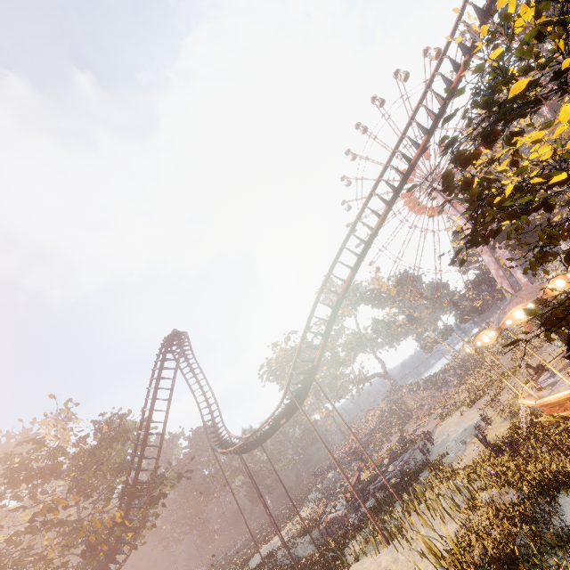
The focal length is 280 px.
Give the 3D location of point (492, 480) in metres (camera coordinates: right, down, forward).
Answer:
(8.77, 8.28, 12.07)

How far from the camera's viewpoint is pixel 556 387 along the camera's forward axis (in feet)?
46.0

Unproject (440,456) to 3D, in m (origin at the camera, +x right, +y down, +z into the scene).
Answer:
(11.67, 12.88, 21.41)

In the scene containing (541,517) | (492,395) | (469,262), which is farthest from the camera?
(469,262)

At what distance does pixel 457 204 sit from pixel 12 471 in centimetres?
6578

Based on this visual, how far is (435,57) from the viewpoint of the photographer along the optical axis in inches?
1842

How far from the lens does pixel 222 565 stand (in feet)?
150

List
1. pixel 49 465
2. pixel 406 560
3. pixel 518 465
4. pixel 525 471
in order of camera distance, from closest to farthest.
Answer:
pixel 406 560 < pixel 525 471 < pixel 518 465 < pixel 49 465

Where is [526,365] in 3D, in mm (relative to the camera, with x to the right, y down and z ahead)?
(14490, 4830, 17078)

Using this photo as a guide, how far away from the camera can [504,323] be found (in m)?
13.7

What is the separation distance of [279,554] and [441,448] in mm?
17790

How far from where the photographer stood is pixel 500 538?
28.2 feet

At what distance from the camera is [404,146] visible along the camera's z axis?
5328cm

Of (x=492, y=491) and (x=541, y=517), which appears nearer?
(x=541, y=517)

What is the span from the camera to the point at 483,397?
28125 millimetres

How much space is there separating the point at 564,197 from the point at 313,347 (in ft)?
93.4

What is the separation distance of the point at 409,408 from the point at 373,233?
47.5m

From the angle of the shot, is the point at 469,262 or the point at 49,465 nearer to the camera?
the point at 49,465

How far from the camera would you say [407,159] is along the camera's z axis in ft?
55.4

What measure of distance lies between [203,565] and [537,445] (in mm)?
90385

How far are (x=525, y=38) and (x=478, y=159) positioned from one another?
48.1 inches

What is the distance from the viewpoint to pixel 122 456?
25.8m
